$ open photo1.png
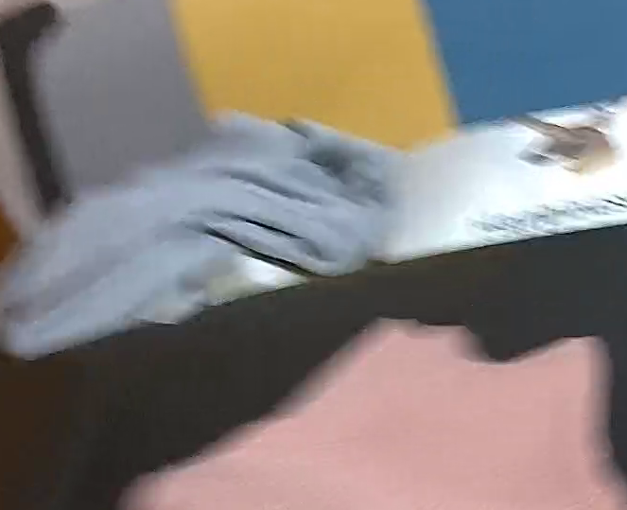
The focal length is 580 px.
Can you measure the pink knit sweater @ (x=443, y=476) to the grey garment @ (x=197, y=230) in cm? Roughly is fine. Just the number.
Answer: 59
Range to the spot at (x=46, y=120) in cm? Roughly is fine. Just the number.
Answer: 111
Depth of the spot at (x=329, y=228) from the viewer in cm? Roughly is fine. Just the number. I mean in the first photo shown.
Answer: 74
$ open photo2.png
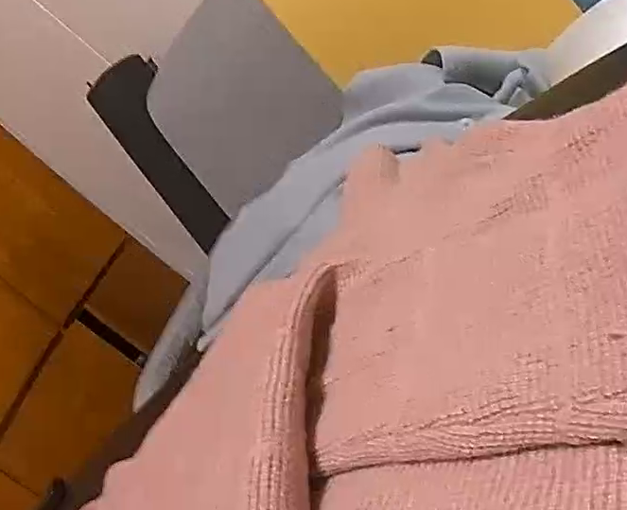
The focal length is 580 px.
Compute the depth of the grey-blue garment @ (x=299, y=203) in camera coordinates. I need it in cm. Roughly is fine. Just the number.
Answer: 82
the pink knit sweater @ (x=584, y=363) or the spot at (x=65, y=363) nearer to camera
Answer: pink knit sweater @ (x=584, y=363)
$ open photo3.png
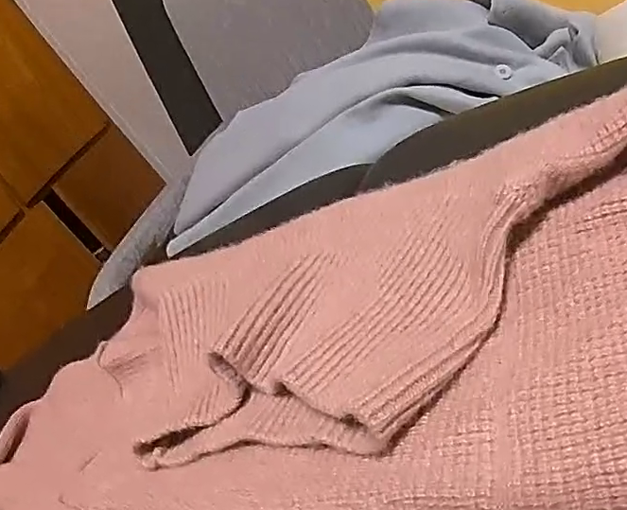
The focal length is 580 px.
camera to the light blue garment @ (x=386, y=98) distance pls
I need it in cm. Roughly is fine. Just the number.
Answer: 66
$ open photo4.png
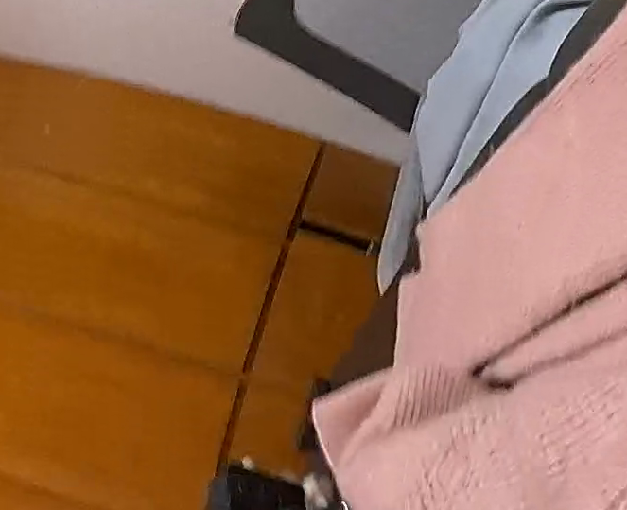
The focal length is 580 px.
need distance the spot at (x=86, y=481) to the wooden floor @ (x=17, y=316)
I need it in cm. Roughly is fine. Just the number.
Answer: 44
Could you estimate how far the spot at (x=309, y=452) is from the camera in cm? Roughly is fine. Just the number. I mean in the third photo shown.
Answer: 17
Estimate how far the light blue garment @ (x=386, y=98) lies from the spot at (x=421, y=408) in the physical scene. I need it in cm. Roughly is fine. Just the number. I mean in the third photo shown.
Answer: 56
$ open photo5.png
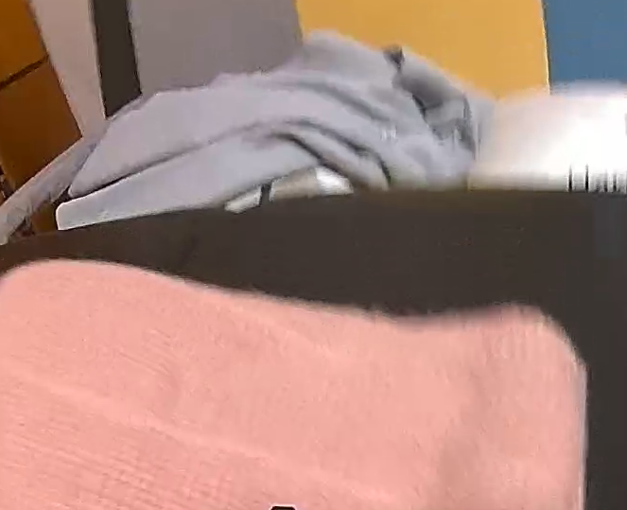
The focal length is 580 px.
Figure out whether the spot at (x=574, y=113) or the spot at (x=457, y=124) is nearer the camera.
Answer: spot at (x=574, y=113)
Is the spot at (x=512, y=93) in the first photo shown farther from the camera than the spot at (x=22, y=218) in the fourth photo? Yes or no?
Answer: no
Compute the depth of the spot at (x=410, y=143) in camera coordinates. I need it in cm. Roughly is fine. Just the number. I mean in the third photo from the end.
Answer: 37
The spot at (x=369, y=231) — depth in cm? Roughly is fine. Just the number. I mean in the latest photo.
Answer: 33
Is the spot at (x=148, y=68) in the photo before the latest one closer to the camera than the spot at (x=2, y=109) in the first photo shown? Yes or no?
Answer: no
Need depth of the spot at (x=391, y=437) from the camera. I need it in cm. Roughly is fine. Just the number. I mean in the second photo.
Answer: 19
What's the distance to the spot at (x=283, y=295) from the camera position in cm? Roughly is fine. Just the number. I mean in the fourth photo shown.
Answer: 146
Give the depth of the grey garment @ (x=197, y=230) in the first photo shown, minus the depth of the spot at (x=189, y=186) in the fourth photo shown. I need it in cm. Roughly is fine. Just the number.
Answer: -83
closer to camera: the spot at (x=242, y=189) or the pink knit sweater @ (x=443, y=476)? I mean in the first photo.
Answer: pink knit sweater @ (x=443, y=476)
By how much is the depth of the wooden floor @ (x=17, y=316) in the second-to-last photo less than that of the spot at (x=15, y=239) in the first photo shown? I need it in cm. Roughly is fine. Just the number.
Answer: 27
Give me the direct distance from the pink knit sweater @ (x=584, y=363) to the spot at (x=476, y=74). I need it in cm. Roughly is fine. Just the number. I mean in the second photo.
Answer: 68
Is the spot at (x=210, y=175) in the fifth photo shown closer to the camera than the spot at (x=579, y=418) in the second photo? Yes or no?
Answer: no
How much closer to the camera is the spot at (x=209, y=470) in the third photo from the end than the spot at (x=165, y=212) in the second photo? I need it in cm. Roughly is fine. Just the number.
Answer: 143
